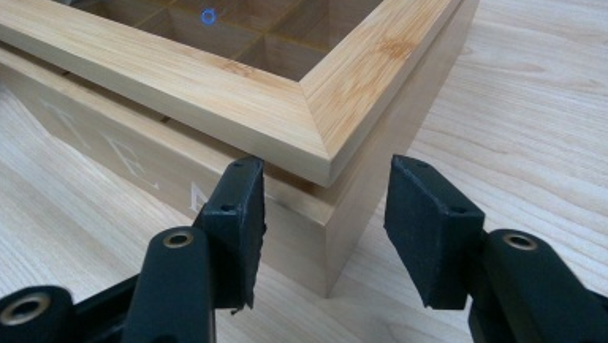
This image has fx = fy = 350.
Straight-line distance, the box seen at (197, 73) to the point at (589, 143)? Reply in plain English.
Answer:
The point at (589, 143) lies at a distance from the box seen at (197, 73) of about 0.234 m.
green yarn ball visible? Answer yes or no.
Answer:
No.
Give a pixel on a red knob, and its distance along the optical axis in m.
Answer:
I don't see a red knob.
